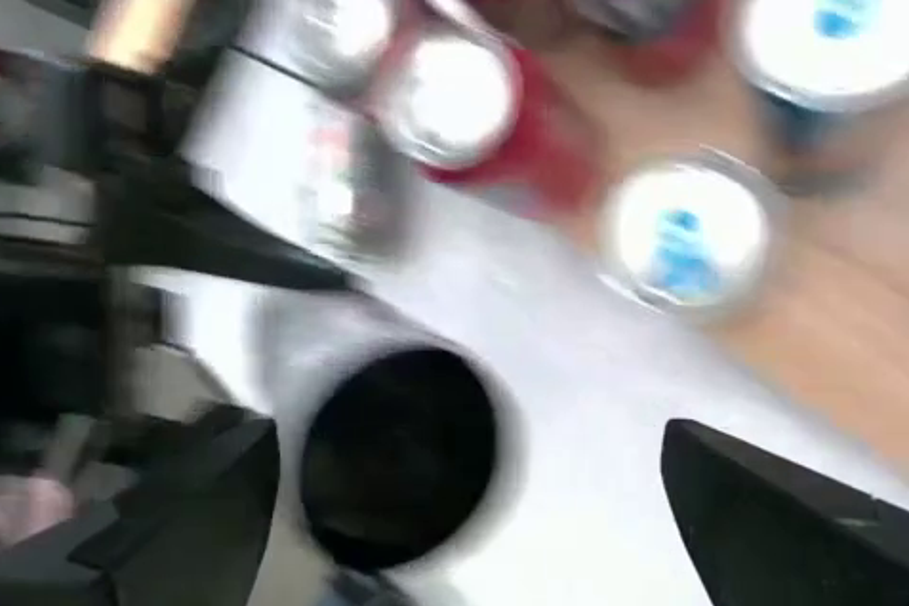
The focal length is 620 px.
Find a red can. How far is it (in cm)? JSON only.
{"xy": [483, 121], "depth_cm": 23.3}
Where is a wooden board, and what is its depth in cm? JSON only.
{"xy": [888, 330], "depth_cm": 26.3}
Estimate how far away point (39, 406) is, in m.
0.19
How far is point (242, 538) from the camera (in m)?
0.09
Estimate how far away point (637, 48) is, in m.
0.26
